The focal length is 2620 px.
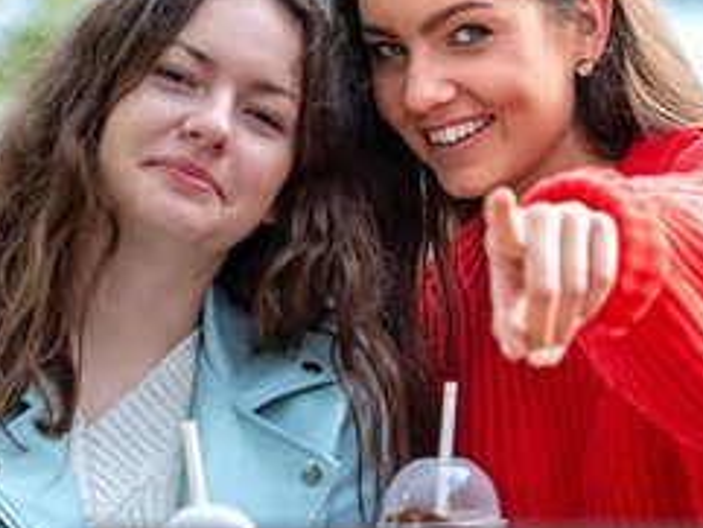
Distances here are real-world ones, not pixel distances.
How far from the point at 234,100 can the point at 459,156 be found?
275 millimetres

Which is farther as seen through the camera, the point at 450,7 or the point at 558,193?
the point at 450,7

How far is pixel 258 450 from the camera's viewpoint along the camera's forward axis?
2794 millimetres

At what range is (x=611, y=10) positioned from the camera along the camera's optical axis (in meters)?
3.04

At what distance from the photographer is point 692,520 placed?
8.69ft

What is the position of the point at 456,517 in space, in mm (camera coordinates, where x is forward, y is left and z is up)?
(2412, -97, -234)

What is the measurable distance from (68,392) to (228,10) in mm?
457

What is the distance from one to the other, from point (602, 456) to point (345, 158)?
1.54 ft

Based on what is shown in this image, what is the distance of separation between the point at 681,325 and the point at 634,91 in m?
0.81

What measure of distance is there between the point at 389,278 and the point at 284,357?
0.59 ft

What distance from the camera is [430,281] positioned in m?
3.09

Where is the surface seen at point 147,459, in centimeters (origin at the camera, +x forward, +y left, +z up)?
(278, 22, -21)

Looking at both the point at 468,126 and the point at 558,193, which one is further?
the point at 468,126

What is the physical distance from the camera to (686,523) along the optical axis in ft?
8.74

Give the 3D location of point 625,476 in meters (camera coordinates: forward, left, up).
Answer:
(2.72, -0.28, -0.22)

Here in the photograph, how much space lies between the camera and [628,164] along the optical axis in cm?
299

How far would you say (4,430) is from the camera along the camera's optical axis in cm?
266

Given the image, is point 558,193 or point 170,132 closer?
point 558,193

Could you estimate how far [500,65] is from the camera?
9.52ft

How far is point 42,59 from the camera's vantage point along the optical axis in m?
2.95

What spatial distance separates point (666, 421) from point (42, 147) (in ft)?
2.76
